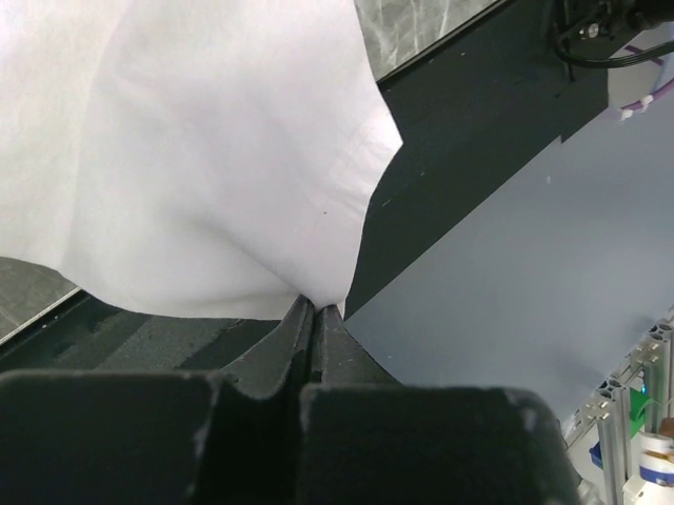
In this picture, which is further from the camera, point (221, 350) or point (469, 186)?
point (469, 186)

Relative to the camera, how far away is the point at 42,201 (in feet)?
0.590

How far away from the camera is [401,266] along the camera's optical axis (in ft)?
0.981

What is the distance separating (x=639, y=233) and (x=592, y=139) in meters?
0.174

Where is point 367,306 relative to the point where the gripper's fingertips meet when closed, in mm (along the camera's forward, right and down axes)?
(145, 28, 19)

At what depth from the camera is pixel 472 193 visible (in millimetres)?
312

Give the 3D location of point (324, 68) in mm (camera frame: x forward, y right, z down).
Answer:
(200, -5, -91)

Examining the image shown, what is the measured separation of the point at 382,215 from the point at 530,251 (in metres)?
0.177

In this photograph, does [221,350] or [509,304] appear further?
[509,304]

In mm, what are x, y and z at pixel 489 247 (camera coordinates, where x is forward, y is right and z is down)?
(342, 128, -6)

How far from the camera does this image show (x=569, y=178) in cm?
36.7

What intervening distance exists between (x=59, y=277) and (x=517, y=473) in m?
0.220

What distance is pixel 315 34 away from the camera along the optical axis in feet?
0.643

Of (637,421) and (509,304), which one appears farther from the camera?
(637,421)

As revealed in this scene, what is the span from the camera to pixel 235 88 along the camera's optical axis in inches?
7.30

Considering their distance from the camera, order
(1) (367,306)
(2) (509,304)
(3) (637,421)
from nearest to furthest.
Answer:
(1) (367,306)
(2) (509,304)
(3) (637,421)

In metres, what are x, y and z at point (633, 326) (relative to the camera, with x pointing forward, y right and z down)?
(0.546, 0.399, 0.096)

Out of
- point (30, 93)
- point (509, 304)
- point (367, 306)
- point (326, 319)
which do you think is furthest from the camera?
point (509, 304)

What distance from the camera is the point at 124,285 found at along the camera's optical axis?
19.2 centimetres

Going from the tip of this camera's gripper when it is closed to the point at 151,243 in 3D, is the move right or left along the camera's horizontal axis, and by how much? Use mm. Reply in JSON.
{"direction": "left", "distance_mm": 79}

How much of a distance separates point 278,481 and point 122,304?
0.527ft

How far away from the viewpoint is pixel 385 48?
24.3cm

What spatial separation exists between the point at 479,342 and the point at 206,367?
9.80 inches

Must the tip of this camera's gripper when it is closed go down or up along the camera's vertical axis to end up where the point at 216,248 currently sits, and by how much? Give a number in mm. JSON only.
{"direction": "up", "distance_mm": 21}

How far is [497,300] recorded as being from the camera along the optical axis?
372 mm

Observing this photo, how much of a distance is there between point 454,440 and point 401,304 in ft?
0.935

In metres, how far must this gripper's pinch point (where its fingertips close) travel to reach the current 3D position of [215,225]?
0.070
